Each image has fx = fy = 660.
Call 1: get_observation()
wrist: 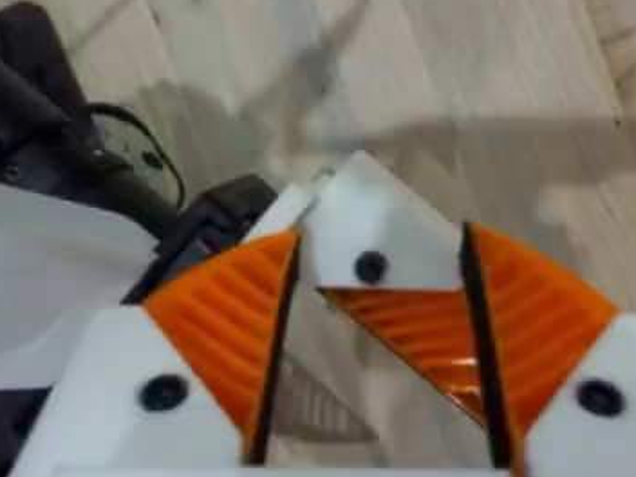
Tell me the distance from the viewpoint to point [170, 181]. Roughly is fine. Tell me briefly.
About 41 centimetres from the camera.
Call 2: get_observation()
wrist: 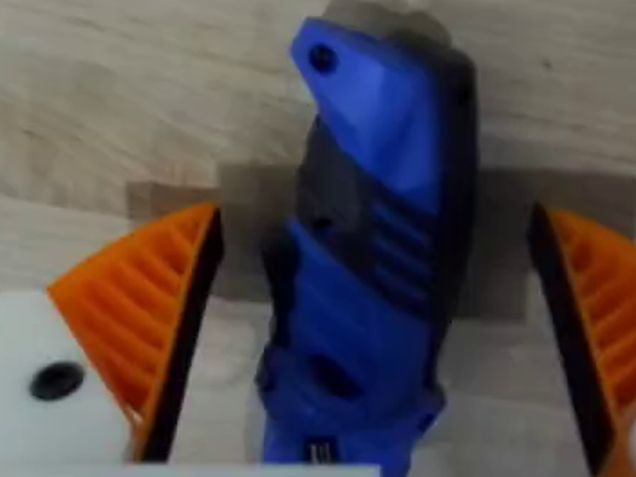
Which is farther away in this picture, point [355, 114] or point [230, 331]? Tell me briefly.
Point [230, 331] lies farther out.
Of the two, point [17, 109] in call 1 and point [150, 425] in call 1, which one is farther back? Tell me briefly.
Point [17, 109] in call 1, I'd say.
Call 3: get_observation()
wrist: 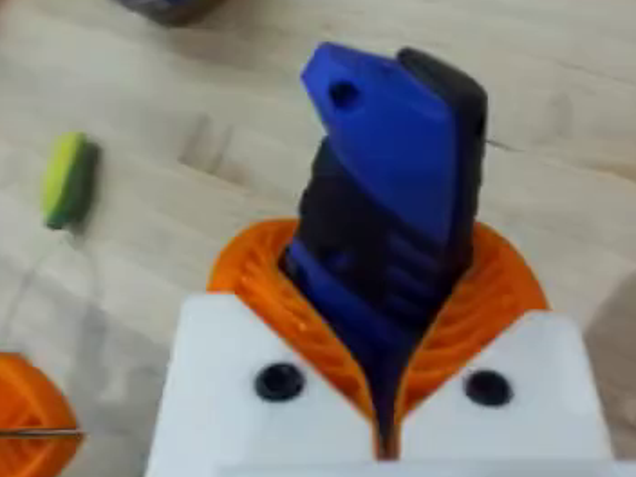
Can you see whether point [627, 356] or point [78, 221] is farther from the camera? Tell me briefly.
Probably point [78, 221].
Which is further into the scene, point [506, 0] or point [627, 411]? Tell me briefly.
Point [506, 0], it's more distant.
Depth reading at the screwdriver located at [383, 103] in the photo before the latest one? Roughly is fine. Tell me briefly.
Approximately 17 centimetres.
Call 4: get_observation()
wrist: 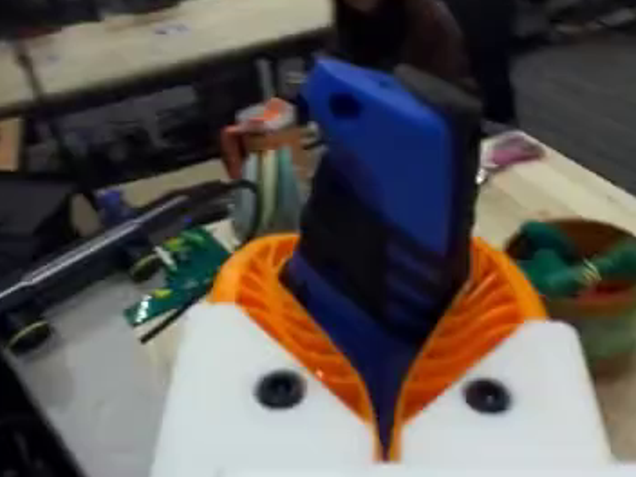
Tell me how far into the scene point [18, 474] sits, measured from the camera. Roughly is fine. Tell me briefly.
38 centimetres or so.
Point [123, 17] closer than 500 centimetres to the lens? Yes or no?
yes
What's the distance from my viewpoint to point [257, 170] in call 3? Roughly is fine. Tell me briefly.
That's 55 centimetres.
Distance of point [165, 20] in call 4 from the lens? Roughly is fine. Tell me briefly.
Depth: 261 centimetres.
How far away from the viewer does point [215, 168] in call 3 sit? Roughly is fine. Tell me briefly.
57 centimetres or so.
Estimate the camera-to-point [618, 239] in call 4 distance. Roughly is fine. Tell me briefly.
I'd say 64 centimetres.
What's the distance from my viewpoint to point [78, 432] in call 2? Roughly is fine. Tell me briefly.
14 centimetres.
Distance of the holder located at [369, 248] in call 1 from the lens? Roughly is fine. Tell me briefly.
The depth is 20 centimetres.
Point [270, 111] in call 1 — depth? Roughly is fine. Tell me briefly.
It's about 39 centimetres away.
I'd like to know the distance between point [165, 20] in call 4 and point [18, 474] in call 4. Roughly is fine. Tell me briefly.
About 247 centimetres apart.
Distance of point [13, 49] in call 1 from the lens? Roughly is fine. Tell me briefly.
40 centimetres or so.
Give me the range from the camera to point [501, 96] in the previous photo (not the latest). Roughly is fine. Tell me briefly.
Its depth is about 47 centimetres.
